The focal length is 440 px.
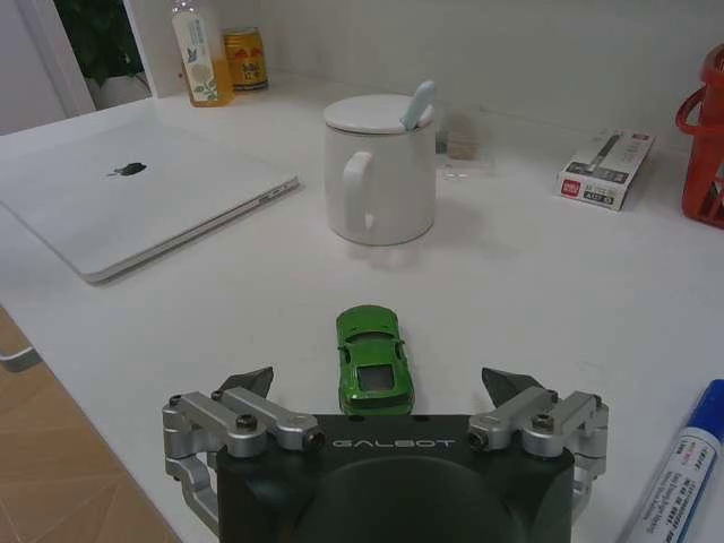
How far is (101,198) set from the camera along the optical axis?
419mm

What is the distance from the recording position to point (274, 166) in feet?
1.51

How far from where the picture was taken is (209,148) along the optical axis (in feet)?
1.67

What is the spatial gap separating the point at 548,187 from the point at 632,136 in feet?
0.41

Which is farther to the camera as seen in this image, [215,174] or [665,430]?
[215,174]

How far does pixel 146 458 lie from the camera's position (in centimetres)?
21.7

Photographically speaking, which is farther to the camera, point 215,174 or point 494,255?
point 215,174

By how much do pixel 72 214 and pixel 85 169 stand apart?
111 mm

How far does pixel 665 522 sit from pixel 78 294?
37.0 centimetres

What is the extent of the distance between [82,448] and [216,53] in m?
0.93

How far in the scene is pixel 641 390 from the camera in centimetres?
23.8

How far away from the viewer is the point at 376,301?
0.997 ft

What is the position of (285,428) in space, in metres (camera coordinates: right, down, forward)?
(-0.020, 0.042, 0.120)

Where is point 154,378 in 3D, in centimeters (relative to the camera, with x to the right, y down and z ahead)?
(-11.9, 6.1, 25.7)

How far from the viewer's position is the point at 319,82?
2.537 feet

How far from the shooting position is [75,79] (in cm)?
188.7

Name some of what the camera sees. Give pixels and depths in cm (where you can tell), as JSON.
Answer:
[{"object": "blue cap", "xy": [708, 412]}, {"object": "thin silver laptop", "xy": [134, 192], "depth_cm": 42.6}, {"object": "lid", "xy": [368, 112], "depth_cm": 32.5}, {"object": "car", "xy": [372, 358], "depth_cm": 23.3}]

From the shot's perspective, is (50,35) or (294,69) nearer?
(294,69)
